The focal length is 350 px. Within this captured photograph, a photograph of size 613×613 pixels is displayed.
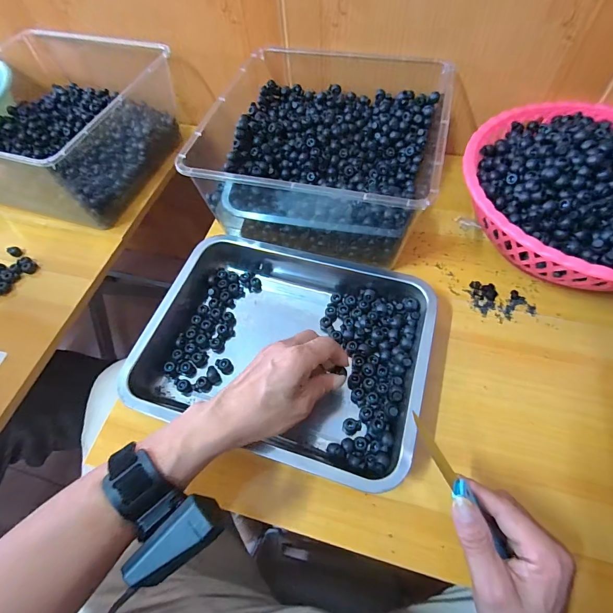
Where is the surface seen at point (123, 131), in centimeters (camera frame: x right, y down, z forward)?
(-31.1, -29.9, 60.1)

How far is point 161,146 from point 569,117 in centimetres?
61.4

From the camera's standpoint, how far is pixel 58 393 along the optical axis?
53.2 centimetres

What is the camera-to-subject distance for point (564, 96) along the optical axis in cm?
49.0

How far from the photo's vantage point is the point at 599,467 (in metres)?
0.35

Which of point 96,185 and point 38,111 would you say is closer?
point 96,185

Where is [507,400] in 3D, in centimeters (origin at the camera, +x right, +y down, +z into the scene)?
(22.4, 10.5, 39.2)

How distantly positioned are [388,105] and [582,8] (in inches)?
9.33

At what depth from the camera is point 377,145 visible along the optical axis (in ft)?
1.69

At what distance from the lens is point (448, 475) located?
288mm

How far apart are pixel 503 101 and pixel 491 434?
46.6 cm

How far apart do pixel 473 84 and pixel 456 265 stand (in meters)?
0.27

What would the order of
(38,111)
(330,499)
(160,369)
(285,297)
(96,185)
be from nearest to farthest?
1. (330,499)
2. (160,369)
3. (285,297)
4. (96,185)
5. (38,111)

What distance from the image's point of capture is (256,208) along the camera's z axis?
0.46 meters

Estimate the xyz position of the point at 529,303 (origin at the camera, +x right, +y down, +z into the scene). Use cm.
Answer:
(28.6, -0.4, 45.3)

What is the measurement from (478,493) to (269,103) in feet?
1.91

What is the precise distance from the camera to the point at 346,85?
55.5cm

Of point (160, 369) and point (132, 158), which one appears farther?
point (132, 158)

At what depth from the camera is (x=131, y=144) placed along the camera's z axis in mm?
595

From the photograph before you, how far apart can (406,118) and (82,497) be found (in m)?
0.57

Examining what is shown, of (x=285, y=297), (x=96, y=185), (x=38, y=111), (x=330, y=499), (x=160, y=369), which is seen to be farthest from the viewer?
(x=38, y=111)

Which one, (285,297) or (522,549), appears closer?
(522,549)

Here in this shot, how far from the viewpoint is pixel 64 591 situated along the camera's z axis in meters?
0.23
